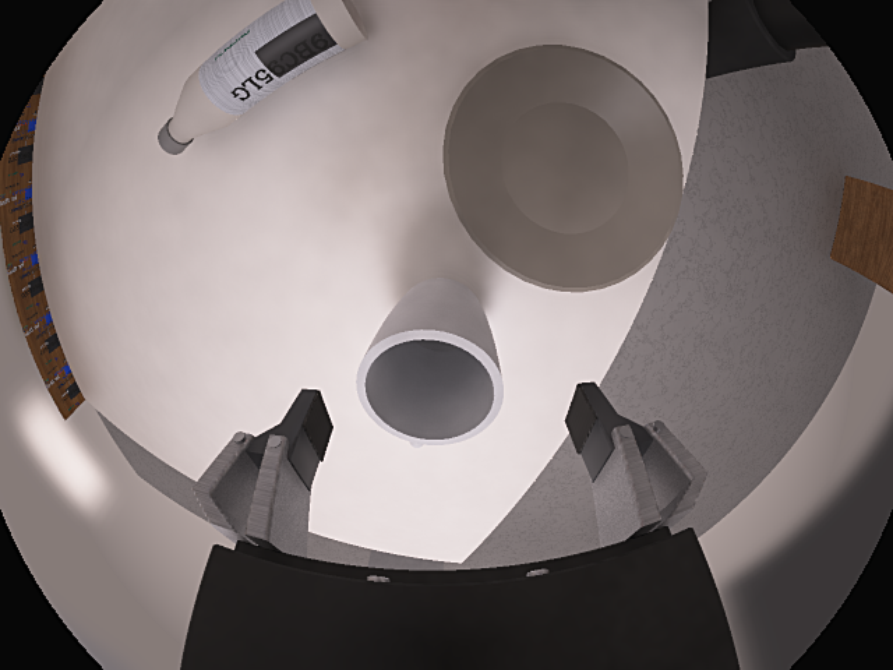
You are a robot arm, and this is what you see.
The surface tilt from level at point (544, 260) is 33°.
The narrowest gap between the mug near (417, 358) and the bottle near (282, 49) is 6.4 in.
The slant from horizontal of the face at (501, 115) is 28°.
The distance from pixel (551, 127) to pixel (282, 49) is 6.6 in.
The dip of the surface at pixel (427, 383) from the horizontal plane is 87°.
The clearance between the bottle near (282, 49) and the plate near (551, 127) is 2.8 in.
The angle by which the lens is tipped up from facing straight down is 28°.
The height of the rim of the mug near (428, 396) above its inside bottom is 3.3 in.
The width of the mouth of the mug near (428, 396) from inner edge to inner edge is 2.5 in.
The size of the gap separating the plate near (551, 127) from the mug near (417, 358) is 1.0 in.
